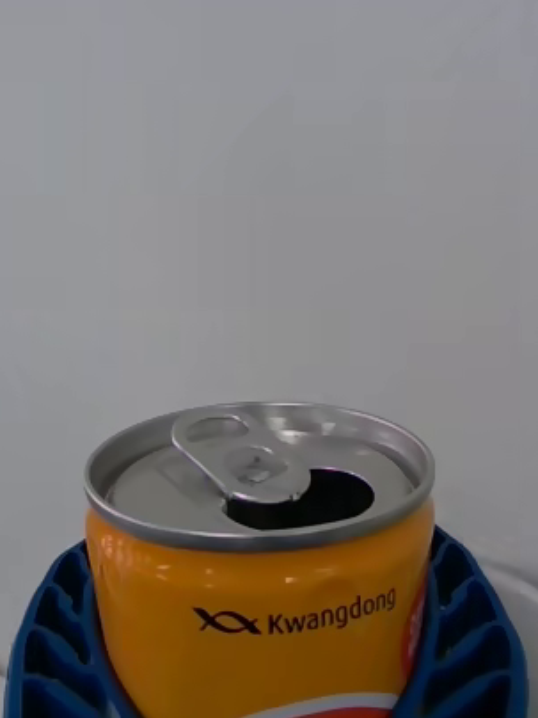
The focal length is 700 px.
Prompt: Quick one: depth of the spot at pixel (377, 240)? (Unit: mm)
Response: about 251 mm

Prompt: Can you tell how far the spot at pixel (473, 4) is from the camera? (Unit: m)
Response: about 0.199 m

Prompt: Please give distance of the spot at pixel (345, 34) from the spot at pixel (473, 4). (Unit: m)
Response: about 0.041 m

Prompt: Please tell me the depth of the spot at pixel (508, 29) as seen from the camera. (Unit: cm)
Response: about 19.9 cm

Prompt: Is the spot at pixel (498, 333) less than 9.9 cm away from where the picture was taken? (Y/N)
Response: N

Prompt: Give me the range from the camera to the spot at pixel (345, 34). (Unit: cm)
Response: about 22.0 cm

